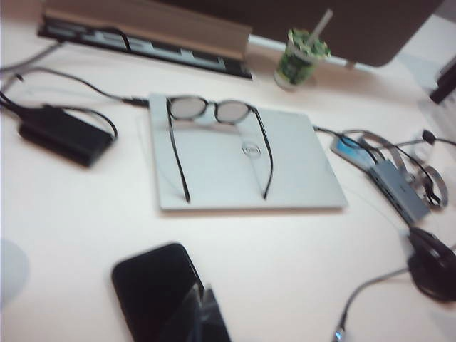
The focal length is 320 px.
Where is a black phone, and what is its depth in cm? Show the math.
Pixel: (160, 292)
Edge pixels: (121, 308), (198, 277)
Apparent span = sqrt((198 - 121)^2 + (308 - 277)^2) = 83 px
Actual span ≈ 8.0 cm
Depth = focal length * actual span / apparent span = 320 * 8.0 / 83 = 30.8 cm
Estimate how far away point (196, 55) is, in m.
0.626
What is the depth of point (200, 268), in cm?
36.8
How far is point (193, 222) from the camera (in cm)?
39.9
